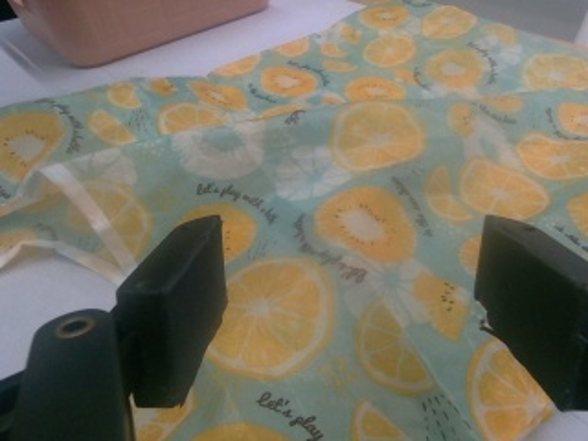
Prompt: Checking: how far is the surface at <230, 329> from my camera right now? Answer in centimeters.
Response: 14.4

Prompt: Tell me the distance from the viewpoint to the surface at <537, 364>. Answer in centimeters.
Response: 7.6

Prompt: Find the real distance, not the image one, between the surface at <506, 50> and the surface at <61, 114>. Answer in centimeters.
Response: 33.2

